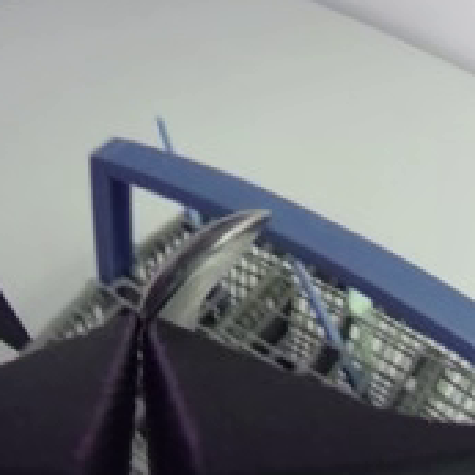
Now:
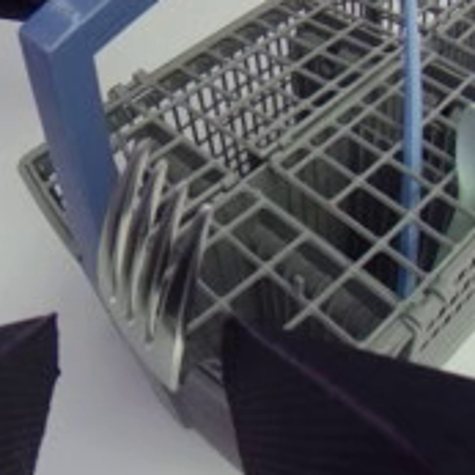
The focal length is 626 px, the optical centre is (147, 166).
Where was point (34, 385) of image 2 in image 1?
on the gripper
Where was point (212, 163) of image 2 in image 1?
out of view
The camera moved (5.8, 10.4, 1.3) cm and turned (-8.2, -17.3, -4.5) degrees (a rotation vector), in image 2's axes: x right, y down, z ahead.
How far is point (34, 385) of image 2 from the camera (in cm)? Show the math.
Same point in image 1: it moves with the camera, so can't triangulate
Depth by eye ≈ 8.4 cm
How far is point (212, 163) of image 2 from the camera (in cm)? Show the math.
Same point in image 1: out of view, so can't triangulate
Depth by eye ≈ 21.8 cm
